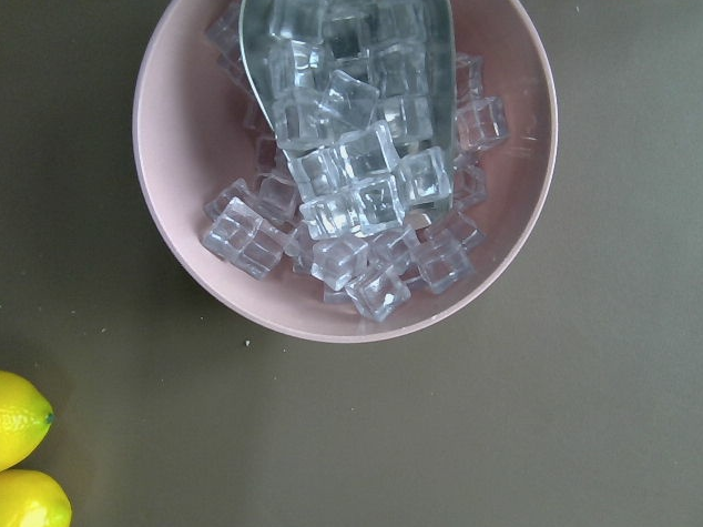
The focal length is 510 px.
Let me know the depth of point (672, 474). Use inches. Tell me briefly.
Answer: Point (672, 474) appears at a camera distance of 13.8in.
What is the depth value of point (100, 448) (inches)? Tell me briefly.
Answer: Along the camera's viewing axis, point (100, 448) is 14.1in out.
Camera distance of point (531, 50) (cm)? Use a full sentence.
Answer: Seen from the camera, point (531, 50) lies at a depth of 24.0cm.
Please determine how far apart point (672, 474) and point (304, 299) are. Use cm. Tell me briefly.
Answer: The distance from point (672, 474) to point (304, 299) is 28.3cm.
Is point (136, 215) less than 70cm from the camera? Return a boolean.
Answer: True
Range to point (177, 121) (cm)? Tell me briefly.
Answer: The distance between the lens and point (177, 121) is 27.1cm.
